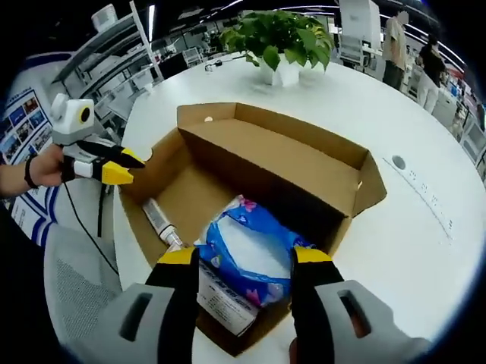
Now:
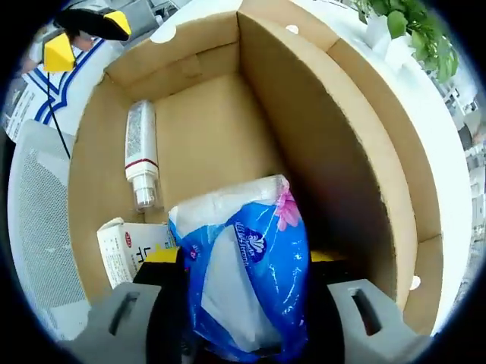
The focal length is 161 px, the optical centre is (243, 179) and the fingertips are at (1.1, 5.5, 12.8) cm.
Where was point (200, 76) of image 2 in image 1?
[175, 172]
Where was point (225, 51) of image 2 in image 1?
[182, 151]
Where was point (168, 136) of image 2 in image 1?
[175, 211]
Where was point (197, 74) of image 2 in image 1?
[173, 171]
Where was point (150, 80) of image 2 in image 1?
[148, 184]
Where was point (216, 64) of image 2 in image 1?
[180, 161]
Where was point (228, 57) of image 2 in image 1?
[185, 154]
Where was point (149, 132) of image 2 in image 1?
[162, 211]
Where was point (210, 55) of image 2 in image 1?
[175, 157]
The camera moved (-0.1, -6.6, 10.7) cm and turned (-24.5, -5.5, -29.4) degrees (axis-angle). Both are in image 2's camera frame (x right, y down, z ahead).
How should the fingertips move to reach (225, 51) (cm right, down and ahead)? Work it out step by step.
Same point in image 1: (182, 151)
Lens distortion: too large to triangulate
Estimated depth ≈ 13.3 cm
Right of the camera ≈ -1.9 cm
Down from the camera ≈ -14.1 cm
From the fingertips = (right, down, depth) - fingertips = (-1.9, -14.1, 13.3) - (1.1, 5.5, 12.8) = (-3.0, -19.6, 0.5) cm
If I closed now, would that point be between the fingertips? no
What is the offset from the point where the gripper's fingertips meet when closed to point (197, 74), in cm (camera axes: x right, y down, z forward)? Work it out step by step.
Same point in image 1: (173, 171)
Lens distortion: too large to triangulate
Estimated depth ≈ 15.4 cm
Right of the camera ≈ -5.5 cm
Down from the camera ≈ -12.4 cm
From the fingertips = (right, down, depth) - fingertips = (-5.5, -12.4, 15.4) - (1.1, 5.5, 12.8) = (-6.6, -17.9, 2.6) cm
If I closed now, would that point be between the fingertips? no
